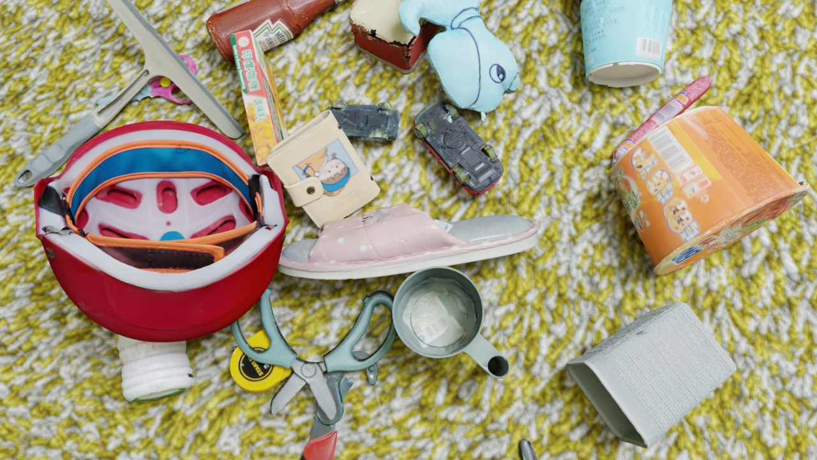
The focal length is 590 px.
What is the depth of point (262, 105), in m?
0.640
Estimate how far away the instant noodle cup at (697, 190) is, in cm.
57.0
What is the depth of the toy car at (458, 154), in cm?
64.4
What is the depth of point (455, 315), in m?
0.532
